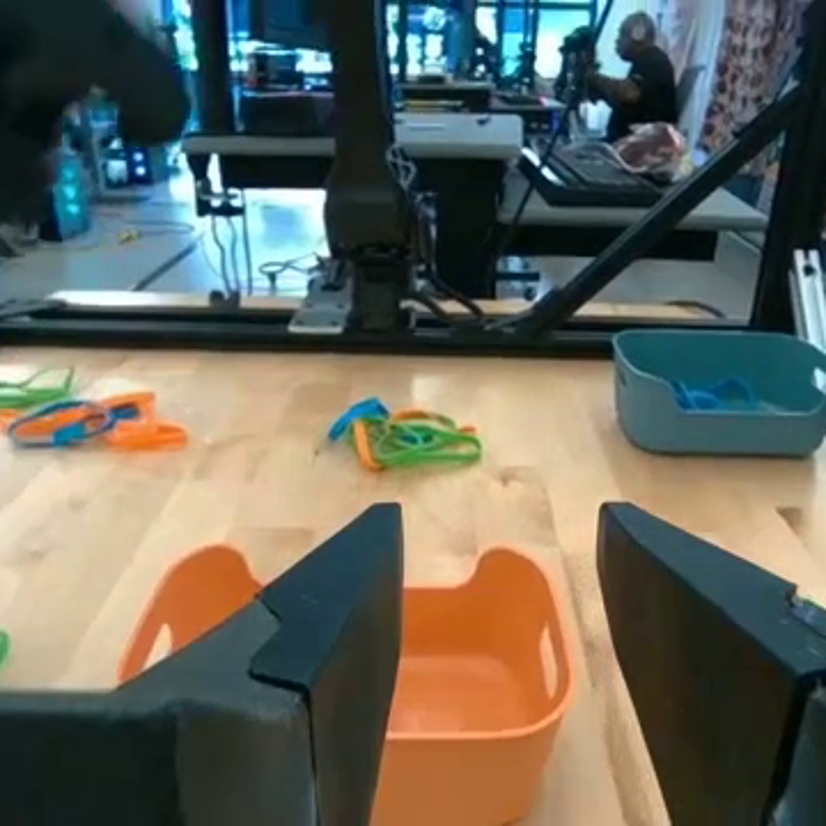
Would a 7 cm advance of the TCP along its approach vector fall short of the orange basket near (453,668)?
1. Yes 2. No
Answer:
1.
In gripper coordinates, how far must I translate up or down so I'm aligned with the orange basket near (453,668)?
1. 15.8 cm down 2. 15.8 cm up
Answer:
1.
